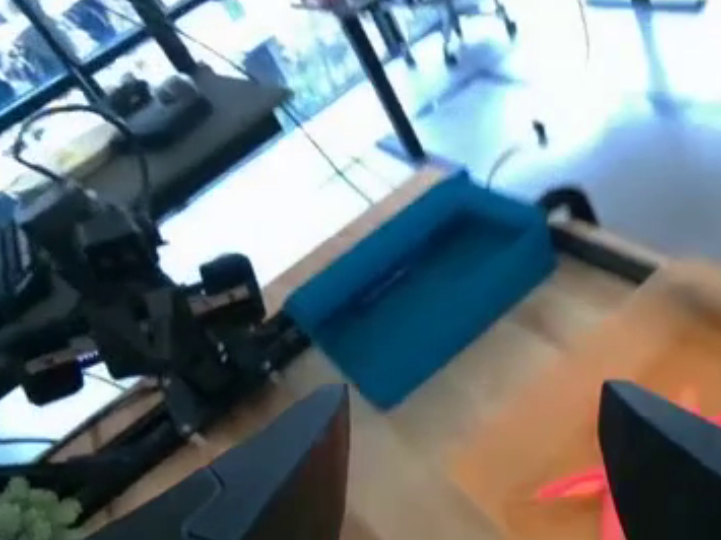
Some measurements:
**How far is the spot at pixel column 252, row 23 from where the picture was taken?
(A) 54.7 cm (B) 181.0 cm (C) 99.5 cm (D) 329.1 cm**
D

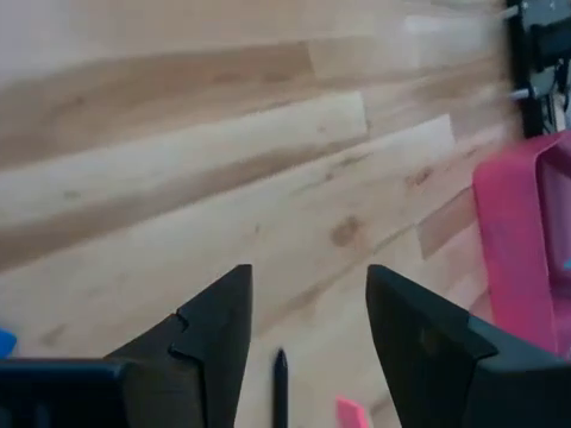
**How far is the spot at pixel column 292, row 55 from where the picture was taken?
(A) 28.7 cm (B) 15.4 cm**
A

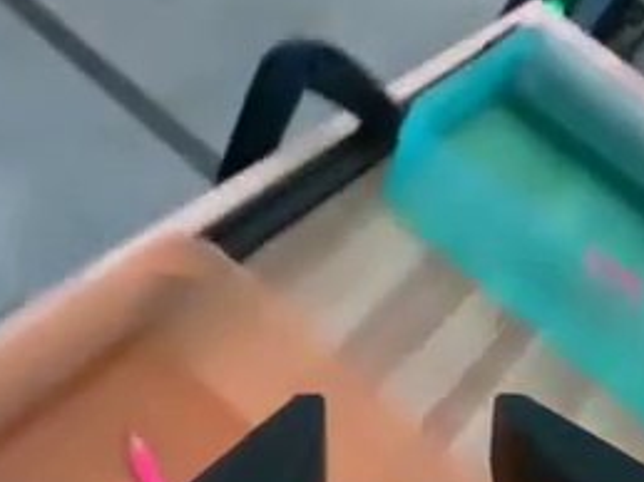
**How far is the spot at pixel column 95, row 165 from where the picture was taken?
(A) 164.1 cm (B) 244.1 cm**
A

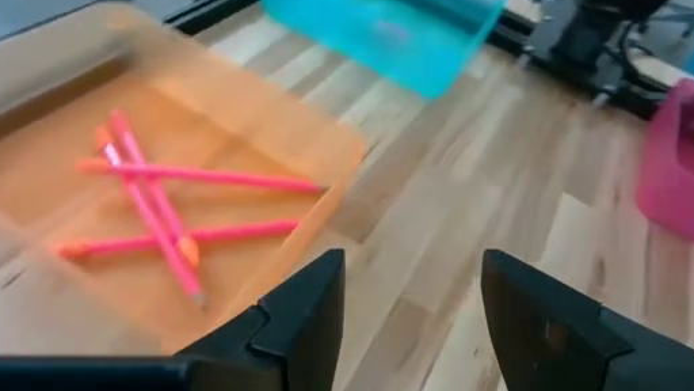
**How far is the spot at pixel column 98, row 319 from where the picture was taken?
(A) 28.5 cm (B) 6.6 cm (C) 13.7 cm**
A

